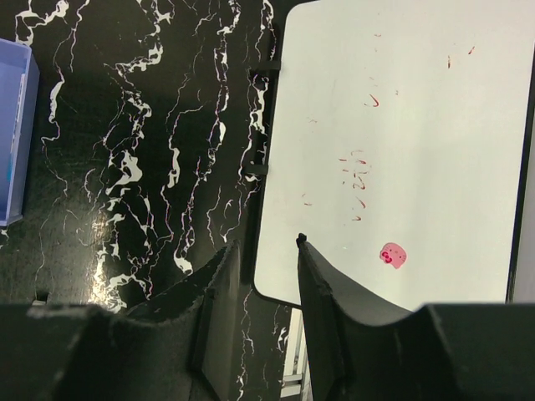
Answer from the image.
Operator: fingertips to the light blue bin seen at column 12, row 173, forward component along the approach axis only? I need it in inches. A rough figure will do. Reply in plain English.
Robot: Still 5 inches.
Operator: How much left-right adjustment before the fingers are lined up with the light blue bin? I need it in inches. A rough figure will do. Reply in plain English.
Robot: Best guess: 9 inches to the left.
Operator: In a straight line, how far is the black-rimmed white board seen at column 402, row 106 from the fingertips? I need it in inches. A rough figure will do. Reply in plain English.
Robot: Approximately 12 inches.
